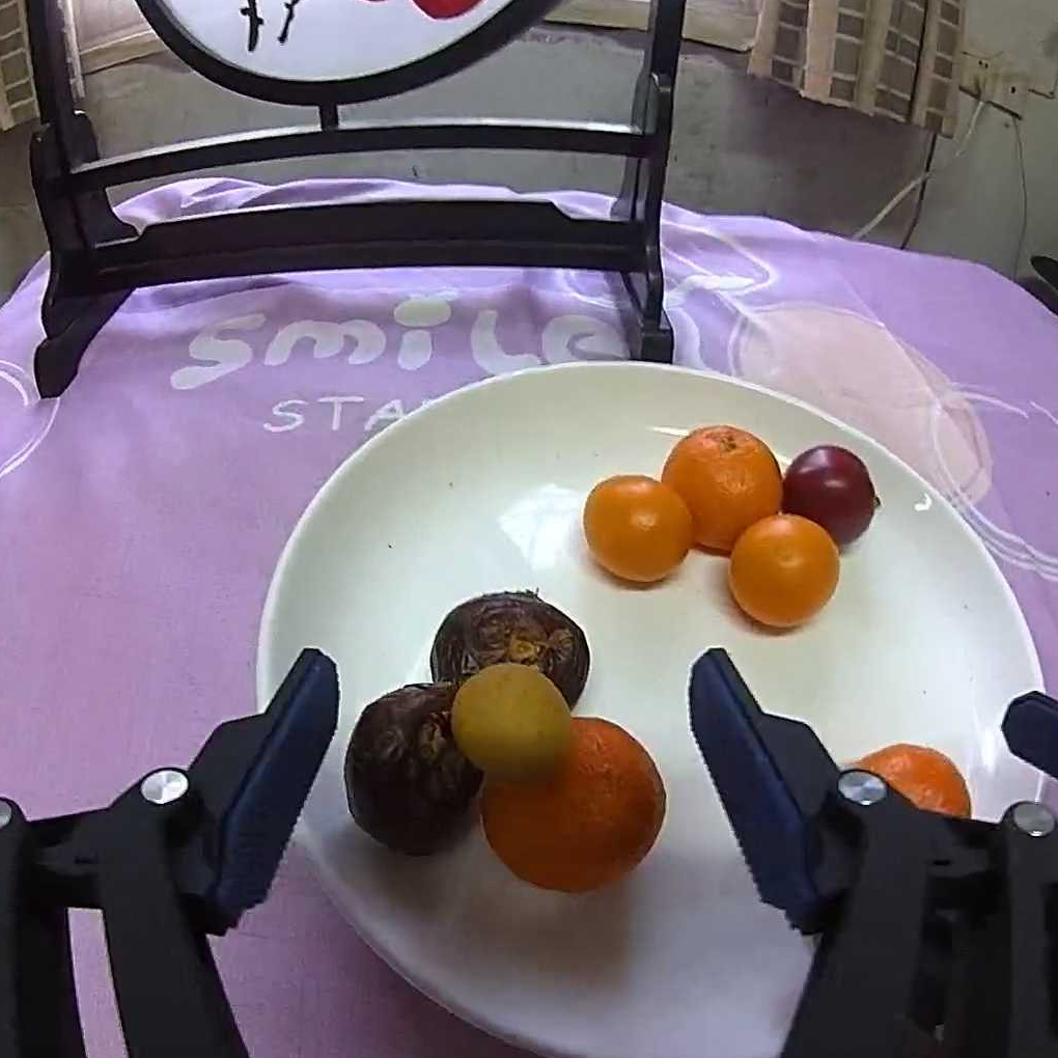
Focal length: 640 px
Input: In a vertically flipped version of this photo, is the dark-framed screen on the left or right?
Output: Left.
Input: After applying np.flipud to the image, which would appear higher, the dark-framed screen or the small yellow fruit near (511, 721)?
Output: The small yellow fruit.
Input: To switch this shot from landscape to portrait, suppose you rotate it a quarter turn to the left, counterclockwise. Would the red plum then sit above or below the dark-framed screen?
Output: Above.
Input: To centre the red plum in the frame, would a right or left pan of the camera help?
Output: Right.
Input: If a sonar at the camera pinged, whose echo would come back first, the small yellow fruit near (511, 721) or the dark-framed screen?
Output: The small yellow fruit.
